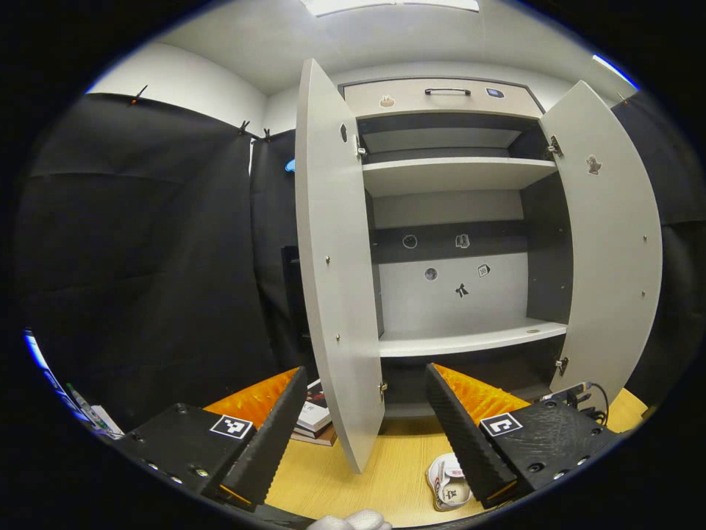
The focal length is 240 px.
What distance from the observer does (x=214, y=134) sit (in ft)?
2.12

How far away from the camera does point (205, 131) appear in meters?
0.60

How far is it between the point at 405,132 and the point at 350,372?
599 mm

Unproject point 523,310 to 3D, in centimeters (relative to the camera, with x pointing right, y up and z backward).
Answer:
(54.0, -16.4, -59.4)

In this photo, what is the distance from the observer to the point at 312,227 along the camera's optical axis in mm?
222

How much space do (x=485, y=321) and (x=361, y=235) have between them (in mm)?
521

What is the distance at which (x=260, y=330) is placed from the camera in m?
0.89

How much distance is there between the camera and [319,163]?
0.24 m

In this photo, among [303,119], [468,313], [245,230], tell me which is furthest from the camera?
[245,230]

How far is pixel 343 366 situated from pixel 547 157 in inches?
25.29

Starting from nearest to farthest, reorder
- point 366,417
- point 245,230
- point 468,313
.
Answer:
point 366,417, point 468,313, point 245,230

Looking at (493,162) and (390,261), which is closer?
(493,162)

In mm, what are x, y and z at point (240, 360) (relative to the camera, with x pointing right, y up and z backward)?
(-444, -415, -773)

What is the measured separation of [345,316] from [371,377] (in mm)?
186

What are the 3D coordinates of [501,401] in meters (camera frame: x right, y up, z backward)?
(0.073, -0.079, -0.081)

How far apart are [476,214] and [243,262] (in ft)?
2.76

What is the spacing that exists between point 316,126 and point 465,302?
2.099ft

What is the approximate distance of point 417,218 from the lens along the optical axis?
2.165 ft

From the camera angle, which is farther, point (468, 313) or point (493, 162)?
point (468, 313)

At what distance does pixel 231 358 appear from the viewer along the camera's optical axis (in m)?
0.73

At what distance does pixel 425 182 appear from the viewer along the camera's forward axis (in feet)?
1.74

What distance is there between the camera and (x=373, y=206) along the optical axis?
2.243 feet

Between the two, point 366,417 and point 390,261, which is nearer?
point 366,417
